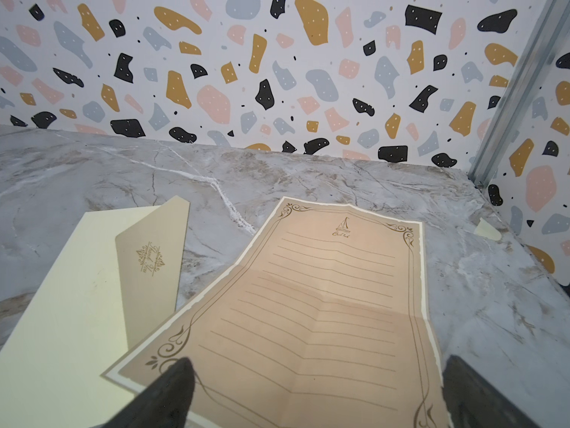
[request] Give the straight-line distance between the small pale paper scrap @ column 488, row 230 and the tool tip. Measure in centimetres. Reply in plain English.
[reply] 32.9 cm from the fingertips.
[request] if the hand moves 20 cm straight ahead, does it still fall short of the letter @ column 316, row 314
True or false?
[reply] false
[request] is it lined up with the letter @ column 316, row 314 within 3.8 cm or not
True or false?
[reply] false
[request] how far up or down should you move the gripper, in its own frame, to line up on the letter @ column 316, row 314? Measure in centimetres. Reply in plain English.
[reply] In the gripper's own frame, the vertical correction needed to align with the letter @ column 316, row 314 is 7.6 cm down.
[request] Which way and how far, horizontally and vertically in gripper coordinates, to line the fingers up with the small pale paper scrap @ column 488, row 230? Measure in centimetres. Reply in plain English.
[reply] The gripper should go 22.4 cm to the right and 6.8 cm down.
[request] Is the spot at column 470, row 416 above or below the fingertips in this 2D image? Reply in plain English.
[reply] The spot at column 470, row 416 appears below the fingertips in the 2D image.
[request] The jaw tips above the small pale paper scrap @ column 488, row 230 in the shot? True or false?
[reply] False.
